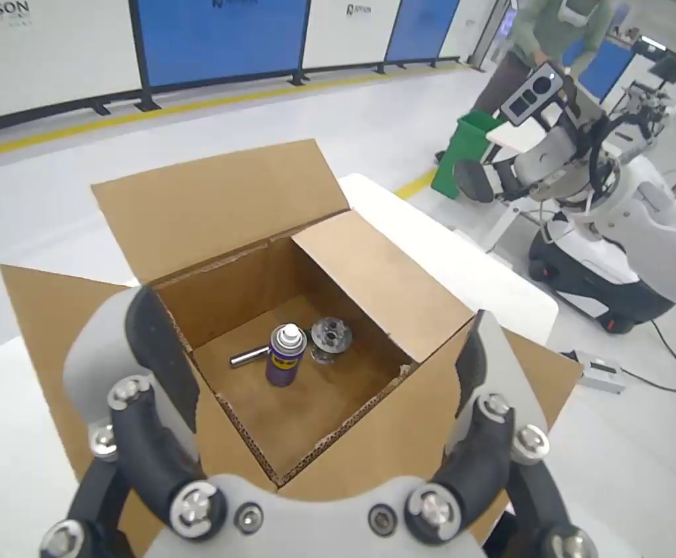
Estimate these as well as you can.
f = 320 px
[request] How distant is the spray can at pixel x=286, y=356 from pixel x=439, y=76?
[reply] Straight-line distance, pixel x=439, y=76 to the spray can at pixel x=286, y=356: 5.15 m.
[request] If you stretched a string from pixel x=235, y=381 straight to the metal rod at pixel x=248, y=356, how long would it be?
[reply] The distance from pixel x=235, y=381 to the metal rod at pixel x=248, y=356 is 0.04 m.
[request] Need the farther of the spray can at pixel x=286, y=356 and the metal rod at pixel x=248, y=356 from the camera.
[reply] Of the two, the spray can at pixel x=286, y=356 and the metal rod at pixel x=248, y=356, the farther is the metal rod.
[request] As seen in the photo, which lies farther from the camera: pixel x=235, y=381 or pixel x=277, y=18?
[reply] Between pixel x=235, y=381 and pixel x=277, y=18, the object deeper in the scene is pixel x=277, y=18.
[request] From pixel x=194, y=347, how far is pixel x=164, y=87?
[reply] The distance separating pixel x=194, y=347 and pixel x=164, y=87 is roughly 2.55 m.
[request] If I drew a straight line from pixel x=42, y=113 to pixel x=301, y=103, how long would it be?
[reply] The actual distance between pixel x=42, y=113 and pixel x=301, y=103 is close to 1.92 m.
